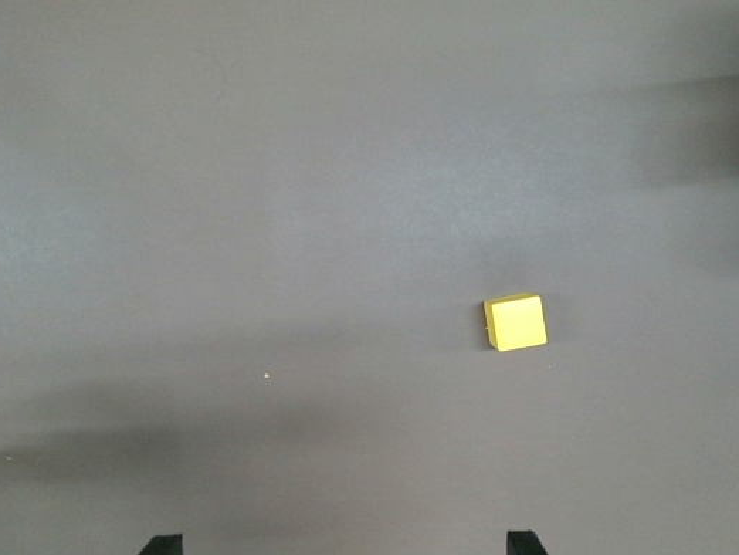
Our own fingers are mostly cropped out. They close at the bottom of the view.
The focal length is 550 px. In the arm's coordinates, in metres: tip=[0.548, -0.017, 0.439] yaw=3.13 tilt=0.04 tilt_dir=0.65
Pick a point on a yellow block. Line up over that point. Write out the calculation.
Yellow block: pixel (515, 325)
Spot straight below the gripper: (380, 341)
Gap right in the image ≈ 0.137 m
Gap up in the image ≈ 0.021 m
Image right, in the arm's axes = (cos(yaw), sin(yaw)) = (cos(3.13), sin(3.13)) = (-1.000, 0.012)
Image up, in the arm's axes = (-sin(yaw), cos(yaw)) = (-0.012, -1.000)
Move = gap right × image right + gap up × image up = 0.137 × (-1.000, 0.012) + 0.021 × (-0.012, -1.000) = (-0.137, -0.019) m
Goal = tip + move = (0.548, -0.017) + (-0.137, -0.019) = (0.411, -0.036) m
Length of the move = √((-0.137)² + (-0.019)²) = 0.138 m
Already lined up (within 0.02 m)? 0.138 ≥ 0.02, so no
